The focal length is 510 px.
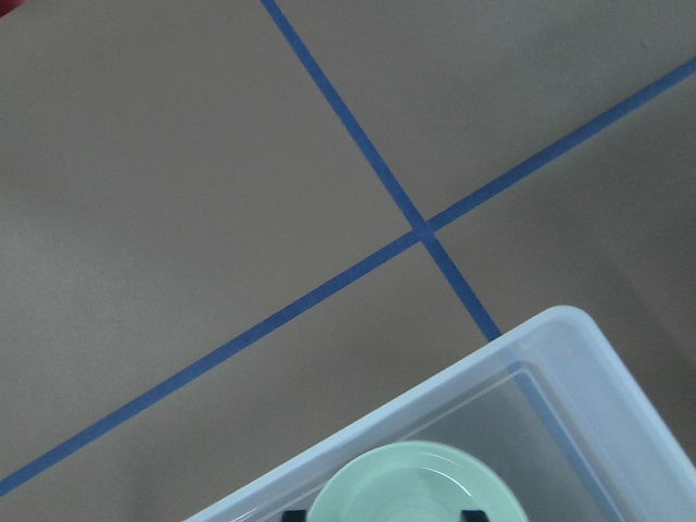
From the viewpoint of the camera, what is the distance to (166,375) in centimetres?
34.8

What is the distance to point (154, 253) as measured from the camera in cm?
37.6

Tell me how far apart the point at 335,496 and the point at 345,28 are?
1.116ft

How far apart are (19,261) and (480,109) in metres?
0.370

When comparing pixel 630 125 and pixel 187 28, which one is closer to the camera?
pixel 630 125

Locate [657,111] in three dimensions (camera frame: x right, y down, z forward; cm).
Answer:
(20.9, -10.4, 34.2)

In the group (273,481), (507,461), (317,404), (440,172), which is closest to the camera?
(273,481)

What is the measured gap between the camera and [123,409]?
34.6cm

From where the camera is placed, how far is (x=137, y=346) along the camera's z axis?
35.8 centimetres

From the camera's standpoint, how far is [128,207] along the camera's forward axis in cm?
39.1

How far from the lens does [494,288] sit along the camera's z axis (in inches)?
12.89

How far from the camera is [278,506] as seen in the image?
30.9cm

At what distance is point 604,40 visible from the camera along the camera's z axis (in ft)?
1.191

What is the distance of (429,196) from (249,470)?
0.710 ft

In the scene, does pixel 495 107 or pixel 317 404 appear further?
pixel 495 107

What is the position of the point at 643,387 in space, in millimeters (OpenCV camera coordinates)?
(173, 73, 297)

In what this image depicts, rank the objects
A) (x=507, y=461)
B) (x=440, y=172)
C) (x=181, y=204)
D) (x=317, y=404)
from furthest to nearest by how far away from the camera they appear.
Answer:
(x=181, y=204) > (x=440, y=172) > (x=317, y=404) > (x=507, y=461)

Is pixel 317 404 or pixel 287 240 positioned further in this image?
pixel 287 240

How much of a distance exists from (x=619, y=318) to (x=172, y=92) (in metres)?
0.371

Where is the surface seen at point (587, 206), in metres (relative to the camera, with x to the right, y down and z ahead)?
(0.157, -0.038, 0.332)

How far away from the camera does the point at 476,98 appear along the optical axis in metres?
0.367

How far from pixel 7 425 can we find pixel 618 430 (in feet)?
1.285

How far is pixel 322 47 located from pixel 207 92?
10.0 centimetres
